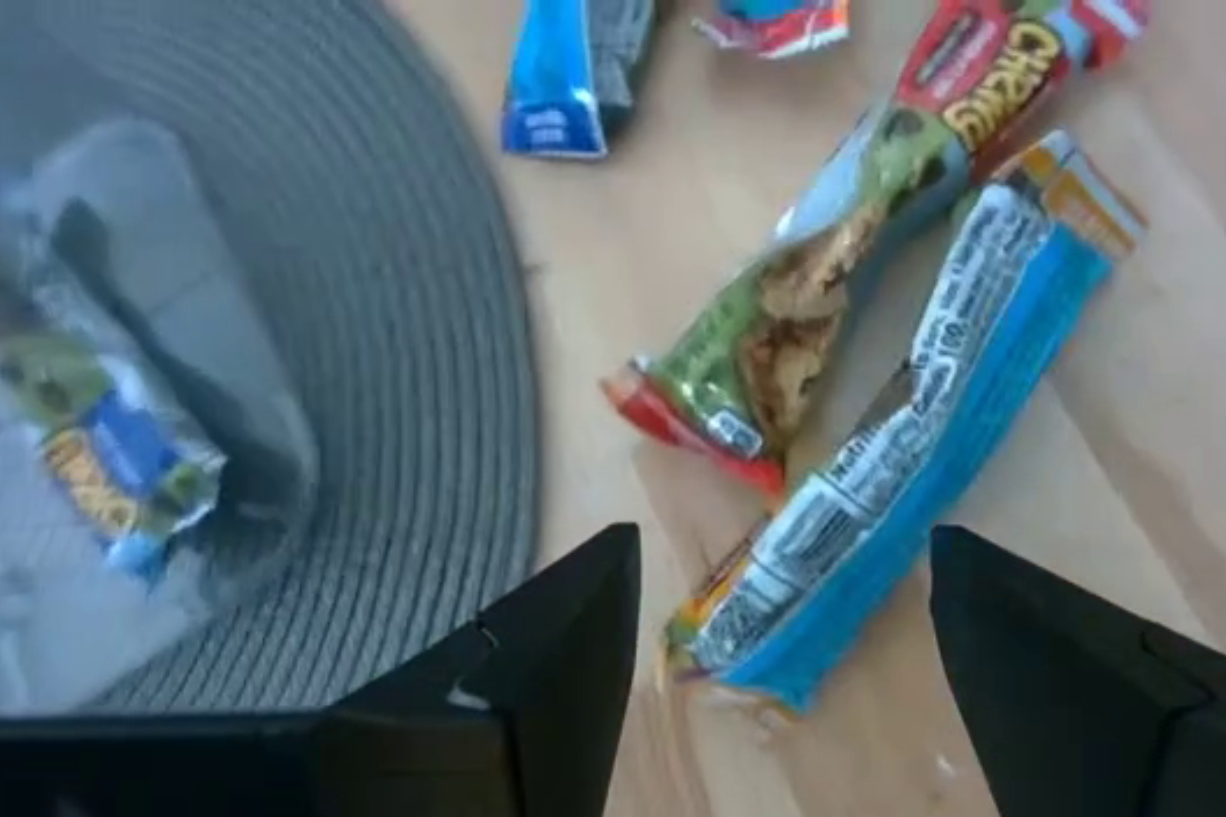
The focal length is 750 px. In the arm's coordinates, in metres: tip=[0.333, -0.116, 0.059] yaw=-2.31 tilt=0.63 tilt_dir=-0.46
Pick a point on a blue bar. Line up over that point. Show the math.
Blue bar: pixel (897, 474)
Going straight down, the gripper lands at: (805, 568)
Gap right in the picture ≈ 0.017 m
Gap up in the picture ≈ 0.017 m
Picture right, in the arm's axes = (cos(yaw), sin(yaw)) = (cos(-2.31), sin(-2.31)) = (-0.674, -0.739)
Picture up, in the arm's axes = (-sin(yaw), cos(yaw)) = (0.739, -0.674)
Move = gap right * picture right + gap up * picture up = 0.017 * (-0.674, -0.739) + 0.017 * (0.739, -0.674) = (0.001, -0.024) m
Goal = tip + move = (0.333, -0.116) + (0.001, -0.024) = (0.334, -0.140) m
Length of the move = sqrt(0.001^2 + (-0.024)^2) = 0.024 m
Lined up before the move (within 0.02 m)? 0.024 >= 0.02, so no
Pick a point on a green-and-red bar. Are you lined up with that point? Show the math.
Green-and-red bar: pixel (816, 314)
Going straight down, the gripper lands at: (805, 568)
Gap right in the picture ≈ 0.004 m
Gap up in the picture ≈ 0.047 m
Picture right, in the arm's axes = (cos(yaw), sin(yaw)) = (cos(-2.31), sin(-2.31)) = (-0.674, -0.739)
Picture up, in the arm's axes = (-sin(yaw), cos(yaw)) = (0.739, -0.674)
Move = gap right * picture right + gap up * picture up = 0.004 * (-0.674, -0.739) + 0.047 * (0.739, -0.674) = (0.032, -0.035) m
Goal = tip + move = (0.333, -0.116) + (0.032, -0.035) = (0.365, -0.151) m
Length of the move = sqrt(0.032^2 + (-0.035)^2) = 0.047 m
Lined up (within 0.02 m)? 0.047 >= 0.02, so no
